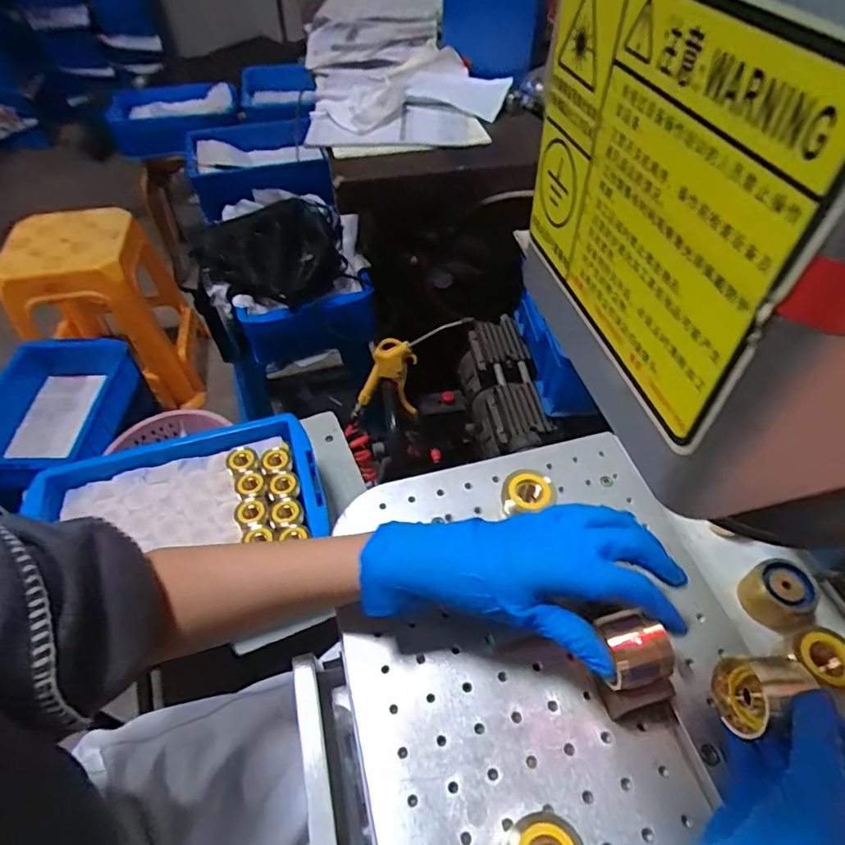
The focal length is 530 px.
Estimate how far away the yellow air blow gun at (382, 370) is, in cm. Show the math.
Edges: (408, 341), (408, 413)
Actual size ≈ 11.4 cm
Size in the image = 413 - 341 = 72 px
Depth = focal length * actual size / size in the image = 530 * 11.4 / 72 = 83.9 cm
